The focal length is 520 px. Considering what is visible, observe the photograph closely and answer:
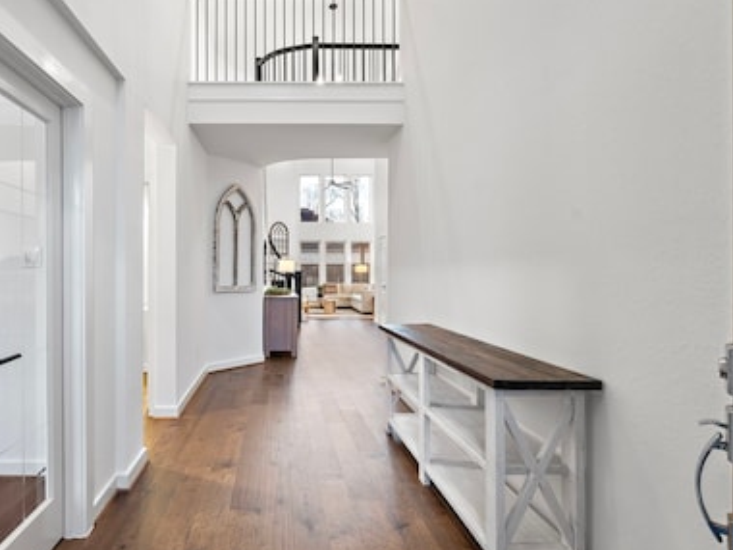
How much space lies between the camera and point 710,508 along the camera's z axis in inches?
63.8

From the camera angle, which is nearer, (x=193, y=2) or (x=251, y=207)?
(x=193, y=2)

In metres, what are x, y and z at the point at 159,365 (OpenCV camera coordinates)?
(-1.73, 0.75, 4.11)

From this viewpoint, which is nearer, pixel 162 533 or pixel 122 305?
pixel 162 533

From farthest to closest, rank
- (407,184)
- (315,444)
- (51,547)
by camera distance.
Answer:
1. (407,184)
2. (315,444)
3. (51,547)

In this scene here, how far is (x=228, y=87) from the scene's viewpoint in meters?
4.69

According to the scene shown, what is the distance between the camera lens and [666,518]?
1.78 metres

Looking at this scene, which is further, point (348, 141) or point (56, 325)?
point (348, 141)

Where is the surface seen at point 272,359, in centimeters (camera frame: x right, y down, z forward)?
(-131, 115, 697)

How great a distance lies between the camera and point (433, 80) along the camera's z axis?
4125mm

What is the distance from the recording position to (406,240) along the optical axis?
16.4 feet

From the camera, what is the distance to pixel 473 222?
330 centimetres

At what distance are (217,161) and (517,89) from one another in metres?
3.98

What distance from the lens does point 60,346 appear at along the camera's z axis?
6.93 ft

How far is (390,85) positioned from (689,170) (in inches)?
145

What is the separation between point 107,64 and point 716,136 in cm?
248

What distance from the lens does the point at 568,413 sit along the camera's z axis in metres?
2.15

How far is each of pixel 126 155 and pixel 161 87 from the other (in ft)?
3.67

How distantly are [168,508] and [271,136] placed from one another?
3.82m

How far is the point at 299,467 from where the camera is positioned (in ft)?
10.3

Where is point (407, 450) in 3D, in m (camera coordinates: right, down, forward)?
(0.25, 1.18, 3.61)

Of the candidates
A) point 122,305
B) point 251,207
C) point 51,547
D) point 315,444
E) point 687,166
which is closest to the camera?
point 687,166

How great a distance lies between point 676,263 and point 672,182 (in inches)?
9.5
